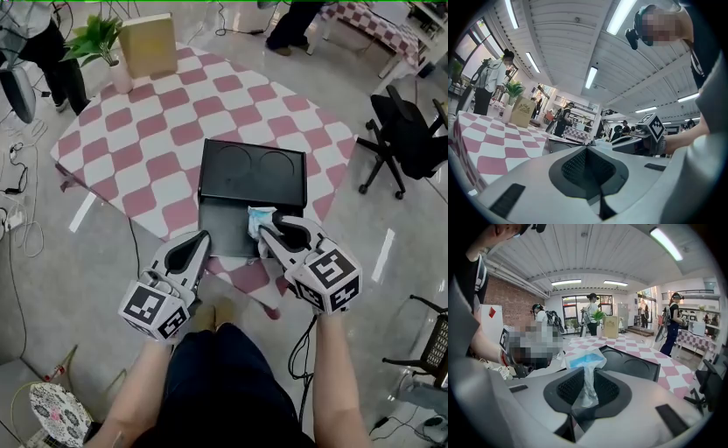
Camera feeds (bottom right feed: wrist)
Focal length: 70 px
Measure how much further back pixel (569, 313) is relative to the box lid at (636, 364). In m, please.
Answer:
4.2
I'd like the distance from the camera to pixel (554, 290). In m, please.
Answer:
3.4
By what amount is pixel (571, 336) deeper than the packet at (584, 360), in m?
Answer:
3.9
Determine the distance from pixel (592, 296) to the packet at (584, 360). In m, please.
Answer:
1.6
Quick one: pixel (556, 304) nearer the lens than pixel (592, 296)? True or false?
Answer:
false
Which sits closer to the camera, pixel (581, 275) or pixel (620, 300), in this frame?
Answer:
pixel (581, 275)
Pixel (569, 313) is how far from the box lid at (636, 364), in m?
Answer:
4.7
